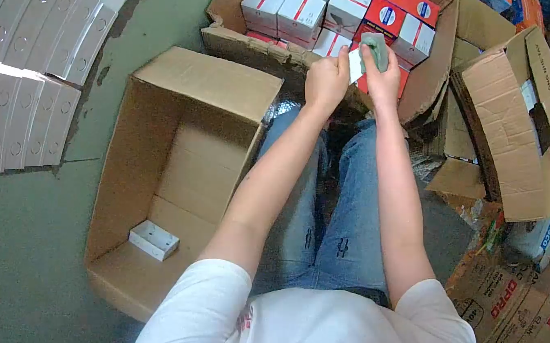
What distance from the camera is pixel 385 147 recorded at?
37.0 cm

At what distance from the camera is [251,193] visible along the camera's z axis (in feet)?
1.071

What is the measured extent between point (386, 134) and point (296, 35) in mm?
543

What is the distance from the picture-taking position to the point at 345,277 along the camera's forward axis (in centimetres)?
43.5

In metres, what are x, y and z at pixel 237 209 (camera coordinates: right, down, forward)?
(-0.049, 0.049, 0.322)

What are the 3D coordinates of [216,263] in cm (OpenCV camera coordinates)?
(-6.2, 10.0, 25.4)

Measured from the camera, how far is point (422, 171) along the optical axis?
98.6 cm

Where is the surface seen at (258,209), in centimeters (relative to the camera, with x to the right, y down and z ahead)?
(-2.1, 5.1, 32.6)

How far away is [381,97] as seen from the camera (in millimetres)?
377

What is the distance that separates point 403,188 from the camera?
34.7 centimetres

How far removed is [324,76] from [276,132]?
0.128 m

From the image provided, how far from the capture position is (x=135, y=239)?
2.133ft

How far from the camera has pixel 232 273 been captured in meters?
0.253

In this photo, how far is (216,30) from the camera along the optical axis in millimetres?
521
